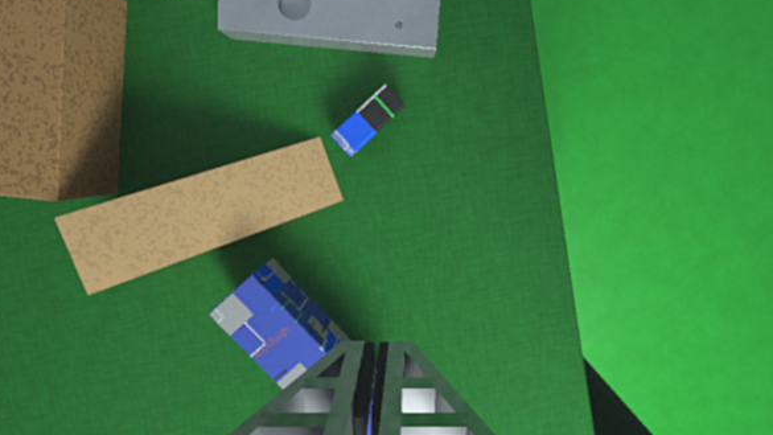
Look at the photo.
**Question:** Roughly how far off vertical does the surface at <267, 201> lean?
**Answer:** 64°.

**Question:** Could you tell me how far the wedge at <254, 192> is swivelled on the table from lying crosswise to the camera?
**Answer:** 20°.

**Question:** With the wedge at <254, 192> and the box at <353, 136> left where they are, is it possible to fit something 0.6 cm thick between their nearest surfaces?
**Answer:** Yes.

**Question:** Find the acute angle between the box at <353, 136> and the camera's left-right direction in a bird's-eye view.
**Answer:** 43°.

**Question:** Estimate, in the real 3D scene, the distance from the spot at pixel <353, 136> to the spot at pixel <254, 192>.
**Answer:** 9.0 cm.

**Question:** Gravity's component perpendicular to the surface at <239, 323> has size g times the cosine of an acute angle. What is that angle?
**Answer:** 0°.

